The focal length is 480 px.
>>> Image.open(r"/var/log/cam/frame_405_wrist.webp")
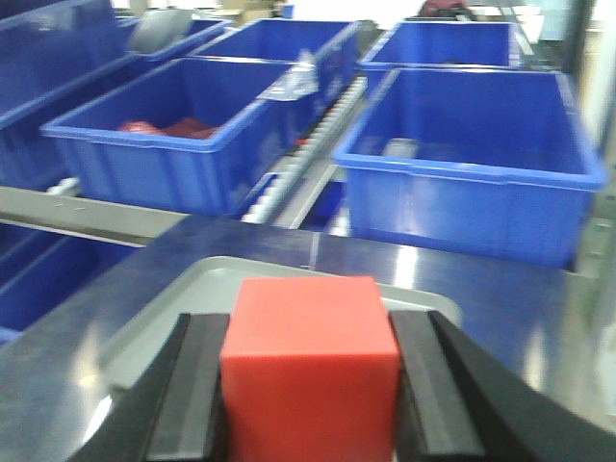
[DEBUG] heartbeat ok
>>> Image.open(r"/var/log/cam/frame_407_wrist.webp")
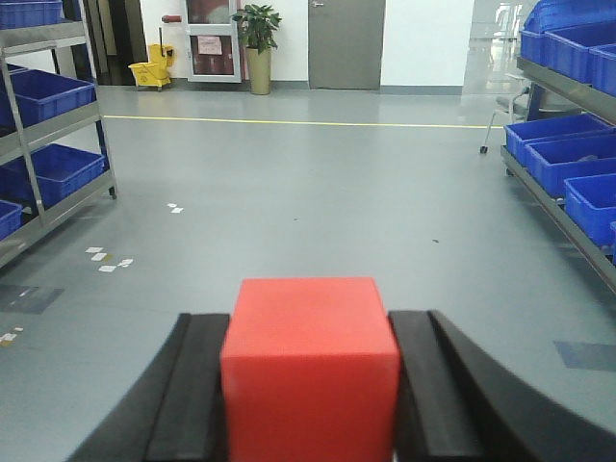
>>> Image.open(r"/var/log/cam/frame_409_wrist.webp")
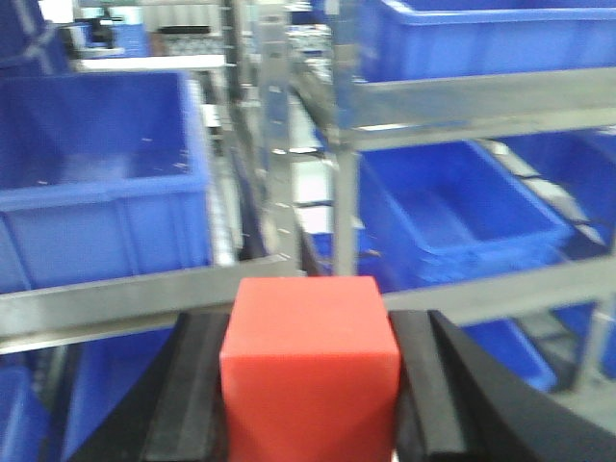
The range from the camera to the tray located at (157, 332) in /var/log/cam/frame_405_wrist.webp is 55.7 centimetres.
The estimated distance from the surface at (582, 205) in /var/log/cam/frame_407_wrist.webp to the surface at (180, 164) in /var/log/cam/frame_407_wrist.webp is 243.1 centimetres.
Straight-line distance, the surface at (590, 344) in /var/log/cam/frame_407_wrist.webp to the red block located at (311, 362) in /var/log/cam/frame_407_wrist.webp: 180.3 centimetres.
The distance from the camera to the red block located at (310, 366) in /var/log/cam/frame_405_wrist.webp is 9.1 centimetres.
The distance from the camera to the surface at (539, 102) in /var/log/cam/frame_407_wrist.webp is 278.9 centimetres.
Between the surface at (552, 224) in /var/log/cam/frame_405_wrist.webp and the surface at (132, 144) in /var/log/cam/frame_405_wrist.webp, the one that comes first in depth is the surface at (552, 224) in /var/log/cam/frame_405_wrist.webp.
